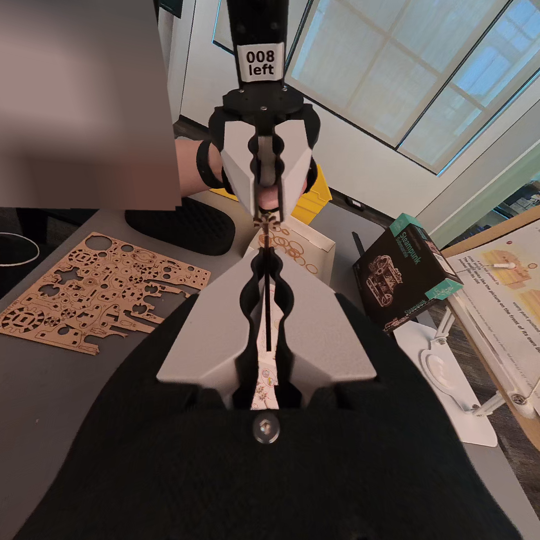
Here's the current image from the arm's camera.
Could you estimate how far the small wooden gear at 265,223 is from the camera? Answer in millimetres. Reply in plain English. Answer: 150 mm or so.
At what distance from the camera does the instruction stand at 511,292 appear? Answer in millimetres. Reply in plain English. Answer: Close to 337 mm.
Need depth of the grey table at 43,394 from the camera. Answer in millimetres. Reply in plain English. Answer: I'd say 209 mm.
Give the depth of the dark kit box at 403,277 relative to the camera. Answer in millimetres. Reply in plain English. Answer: It's 413 mm away.
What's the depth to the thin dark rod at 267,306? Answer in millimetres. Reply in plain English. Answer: Maybe 149 mm.
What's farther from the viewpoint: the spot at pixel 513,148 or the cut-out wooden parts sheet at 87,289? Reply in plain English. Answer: Looks like the spot at pixel 513,148.
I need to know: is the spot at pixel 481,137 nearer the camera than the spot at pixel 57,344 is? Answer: no
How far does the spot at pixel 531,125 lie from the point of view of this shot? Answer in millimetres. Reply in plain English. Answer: Around 2313 mm.
